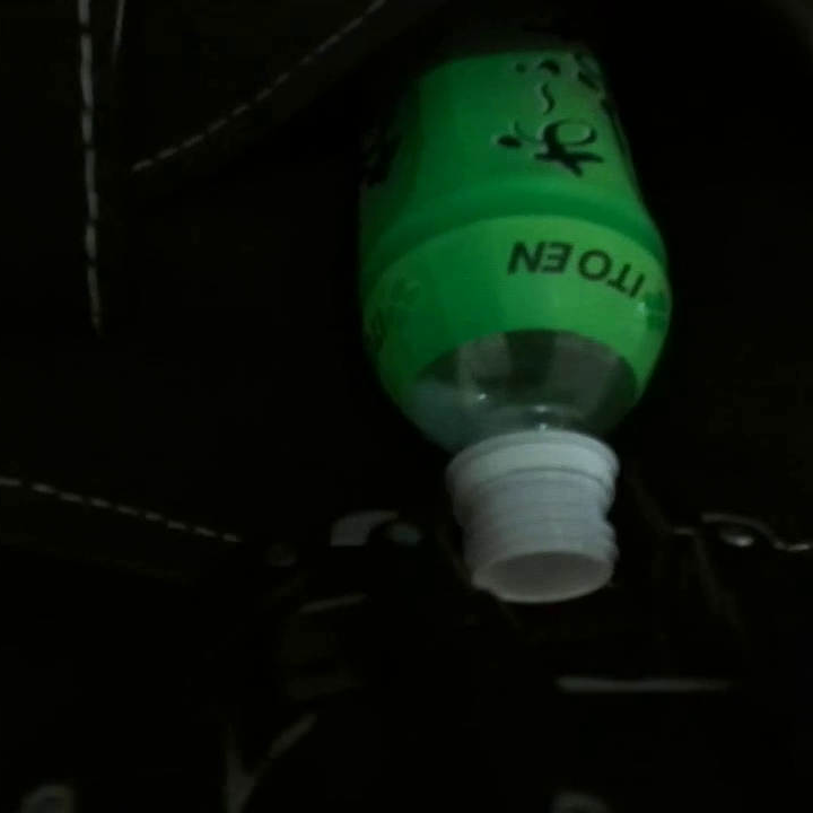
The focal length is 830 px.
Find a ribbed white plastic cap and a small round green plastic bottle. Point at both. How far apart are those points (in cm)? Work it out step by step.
Ribbed white plastic cap: pixel (530, 478), depth ≈ 15.3 cm
Small round green plastic bottle: pixel (515, 283), depth ≈ 16.0 cm
Gap in the image plane ≈ 3.7 cm
Depth gap = 16.0 - 15.3 = 0.7 cm
Distance = sqrt(gap in the image plane^2 + depth gap^2) = sqrt(3.7^2 + 0.7^2) = 3.8 cm
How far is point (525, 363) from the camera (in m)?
0.160
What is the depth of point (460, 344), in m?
0.163
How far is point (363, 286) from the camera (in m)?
0.185
